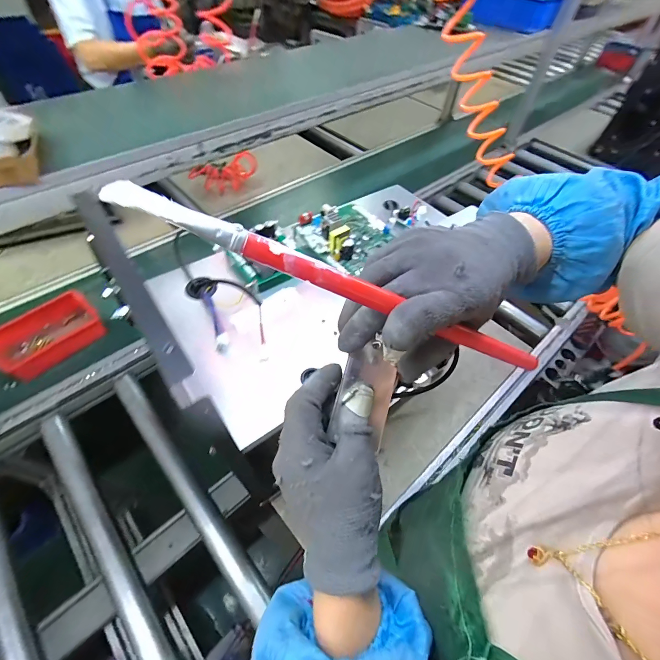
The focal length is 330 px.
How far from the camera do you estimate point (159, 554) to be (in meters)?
0.740

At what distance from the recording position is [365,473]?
21.7 cm

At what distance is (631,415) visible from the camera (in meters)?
0.208

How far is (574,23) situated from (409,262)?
1668 millimetres

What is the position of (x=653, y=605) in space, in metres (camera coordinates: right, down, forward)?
(0.143, 0.121, 0.147)

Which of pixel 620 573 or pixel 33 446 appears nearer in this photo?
pixel 620 573

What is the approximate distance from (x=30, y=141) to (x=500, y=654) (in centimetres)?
77.7

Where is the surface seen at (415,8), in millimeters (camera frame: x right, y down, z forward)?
(524, -1962, 2029)

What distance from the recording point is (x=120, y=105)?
77.4 cm

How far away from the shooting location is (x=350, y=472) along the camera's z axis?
0.213m

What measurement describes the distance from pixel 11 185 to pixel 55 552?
1.173 metres

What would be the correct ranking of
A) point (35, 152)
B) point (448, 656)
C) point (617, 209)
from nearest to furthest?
1. point (448, 656)
2. point (617, 209)
3. point (35, 152)

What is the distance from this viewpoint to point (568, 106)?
1800mm

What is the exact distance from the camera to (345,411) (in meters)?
0.236

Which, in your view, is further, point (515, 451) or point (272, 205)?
point (272, 205)

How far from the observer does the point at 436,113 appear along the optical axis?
152.7 centimetres

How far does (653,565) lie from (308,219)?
506 mm

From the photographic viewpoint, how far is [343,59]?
1201mm

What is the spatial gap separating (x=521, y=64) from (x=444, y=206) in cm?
56.5

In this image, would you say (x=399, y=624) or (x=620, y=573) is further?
(x=399, y=624)

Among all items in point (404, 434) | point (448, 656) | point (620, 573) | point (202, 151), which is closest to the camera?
point (620, 573)

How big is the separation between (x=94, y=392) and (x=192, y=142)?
574 mm

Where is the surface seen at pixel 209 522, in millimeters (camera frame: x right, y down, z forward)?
(-219, 351, 607)
